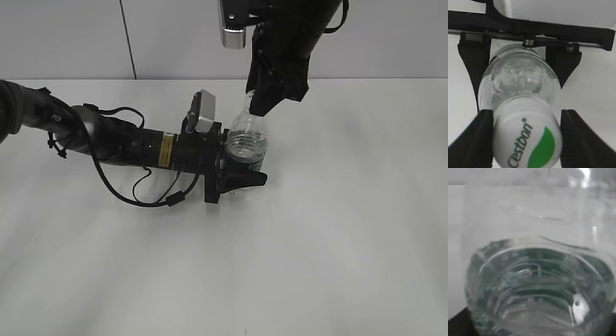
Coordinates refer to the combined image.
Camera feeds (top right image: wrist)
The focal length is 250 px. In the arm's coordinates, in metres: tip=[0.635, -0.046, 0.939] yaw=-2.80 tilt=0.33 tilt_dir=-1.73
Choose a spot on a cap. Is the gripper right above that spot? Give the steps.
Cap: pixel (528, 140)
Where the gripper would land: (527, 129)
Gap right in the image ≈ -0.004 m
Gap up in the image ≈ 0.004 m
Image right, in the arm's axes = (cos(yaw), sin(yaw)) = (cos(-2.80), sin(-2.80)) = (-0.942, -0.335)
Image up, in the arm's axes = (-sin(yaw), cos(yaw)) = (0.335, -0.942)
Move = gap right × image right + gap up × image up = -0.004 × (-0.942, -0.335) + 0.004 × (0.335, -0.942) = (0.005, -0.002) m
Goal = tip + move = (0.635, -0.046) + (0.005, -0.002) = (0.640, -0.048) m
Distance to move = √(0.005² + (-0.002)²) = 0.005 m
Lined up (within 0.02 m)? 0.005 < 0.02, so yes
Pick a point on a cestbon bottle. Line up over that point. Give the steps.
Cestbon bottle: pixel (519, 79)
Where the gripper would land: (527, 129)
Gap right in the image ≈ 0.001 m
Gap up in the image ≈ 0.019 m
Image right, in the arm's axes = (cos(yaw), sin(yaw)) = (cos(-2.80), sin(-2.80)) = (-0.942, -0.335)
Image up, in the arm's axes = (-sin(yaw), cos(yaw)) = (0.335, -0.942)
Move = gap right × image right + gap up × image up = 0.001 × (-0.942, -0.335) + 0.019 × (0.335, -0.942) = (0.005, -0.018) m
Goal = tip + move = (0.635, -0.046) + (0.005, -0.018) = (0.640, -0.064) m
Distance to move = √(0.005² + (-0.018)²) = 0.019 m
Lined up to begin with (within 0.02 m)? 0.019 < 0.02, so yes
